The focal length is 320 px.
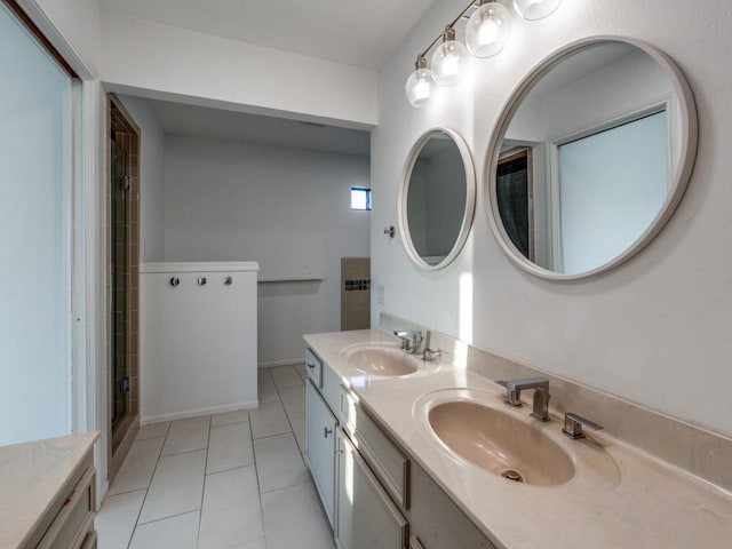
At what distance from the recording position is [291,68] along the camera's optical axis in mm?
2033

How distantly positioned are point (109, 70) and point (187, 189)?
1.79 metres

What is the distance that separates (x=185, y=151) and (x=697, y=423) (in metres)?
4.07

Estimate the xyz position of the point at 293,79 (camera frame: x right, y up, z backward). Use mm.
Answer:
(-459, 1233, -2039)

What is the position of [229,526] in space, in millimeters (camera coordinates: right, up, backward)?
(-653, -1205, -1541)

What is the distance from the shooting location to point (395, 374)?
1638 mm

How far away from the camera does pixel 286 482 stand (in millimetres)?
1852

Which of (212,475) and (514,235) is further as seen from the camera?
(212,475)

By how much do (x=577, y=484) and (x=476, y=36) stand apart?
1.35 m

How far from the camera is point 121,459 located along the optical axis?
79.7 inches

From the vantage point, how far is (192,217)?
343 centimetres

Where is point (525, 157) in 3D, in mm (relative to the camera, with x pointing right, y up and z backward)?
(561, 413, -1135)

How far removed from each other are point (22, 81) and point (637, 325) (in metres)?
2.44

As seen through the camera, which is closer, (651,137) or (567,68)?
(651,137)

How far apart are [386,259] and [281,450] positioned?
1461 millimetres

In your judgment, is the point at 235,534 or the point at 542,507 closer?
the point at 542,507

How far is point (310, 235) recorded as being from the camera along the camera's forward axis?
3.89 m

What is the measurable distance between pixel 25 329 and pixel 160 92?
136cm

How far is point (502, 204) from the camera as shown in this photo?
1.23 m

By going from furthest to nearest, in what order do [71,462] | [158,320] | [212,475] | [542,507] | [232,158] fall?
[232,158] > [158,320] > [212,475] > [71,462] > [542,507]

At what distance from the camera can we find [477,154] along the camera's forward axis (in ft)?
4.38

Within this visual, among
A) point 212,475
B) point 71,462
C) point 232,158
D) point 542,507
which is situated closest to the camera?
point 542,507

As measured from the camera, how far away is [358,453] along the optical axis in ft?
3.75
